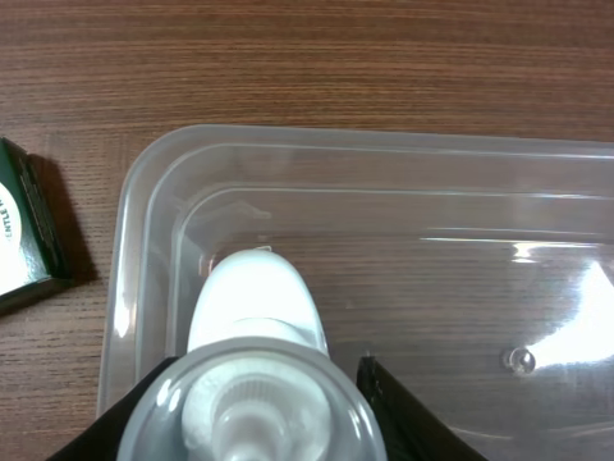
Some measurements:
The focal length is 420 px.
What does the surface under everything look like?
Brown wood grain
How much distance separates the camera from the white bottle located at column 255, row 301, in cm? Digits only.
8.8
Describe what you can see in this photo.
A clear plastic bin sits on a brown wood-grain surface, with light glinting off its bottom. At the lower left, dark gripper fingers are around a white, rounded object with a translucent round top, seen from above. Part of a dark green box with a white label shows at the left edge.
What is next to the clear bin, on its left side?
A dark green box with a white label is to the left of the clear bin.
